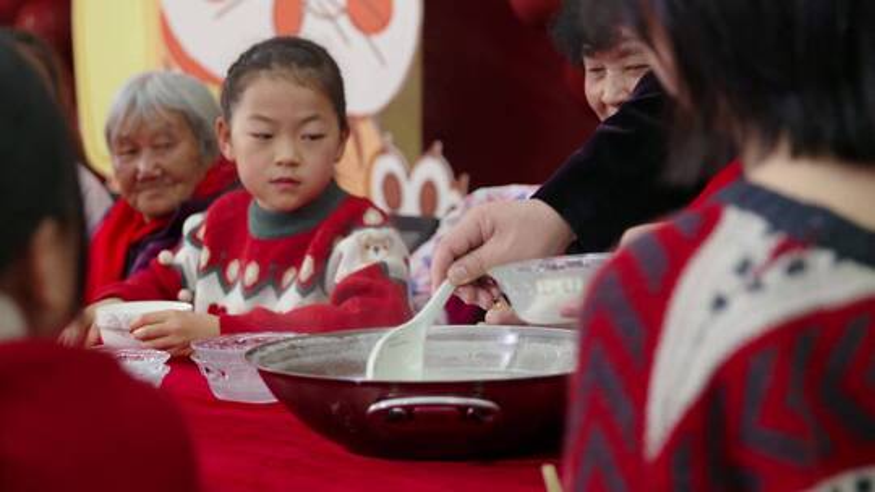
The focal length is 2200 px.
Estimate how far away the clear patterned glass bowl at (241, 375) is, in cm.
195.7
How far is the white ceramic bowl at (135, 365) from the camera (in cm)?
200.8
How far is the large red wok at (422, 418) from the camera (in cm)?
170.9
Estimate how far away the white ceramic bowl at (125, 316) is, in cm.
216.6
